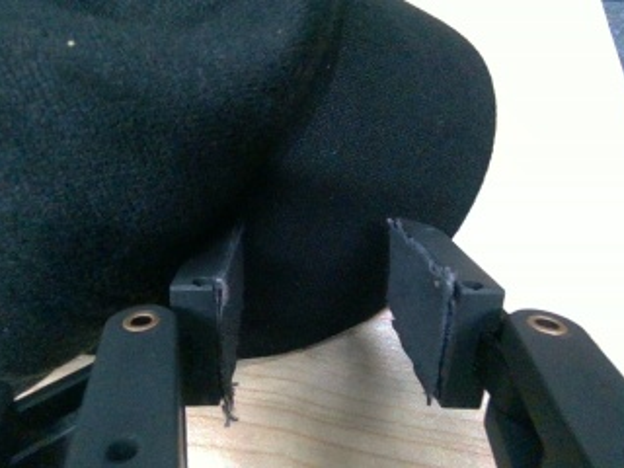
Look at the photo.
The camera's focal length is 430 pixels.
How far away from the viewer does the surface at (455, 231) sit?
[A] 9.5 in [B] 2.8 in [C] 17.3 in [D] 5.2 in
[D]
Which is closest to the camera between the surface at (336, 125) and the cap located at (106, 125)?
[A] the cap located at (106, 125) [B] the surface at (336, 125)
[A]
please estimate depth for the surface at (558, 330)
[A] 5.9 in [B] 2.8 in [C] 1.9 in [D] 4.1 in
[B]
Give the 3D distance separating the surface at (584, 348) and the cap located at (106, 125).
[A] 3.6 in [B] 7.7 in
[A]
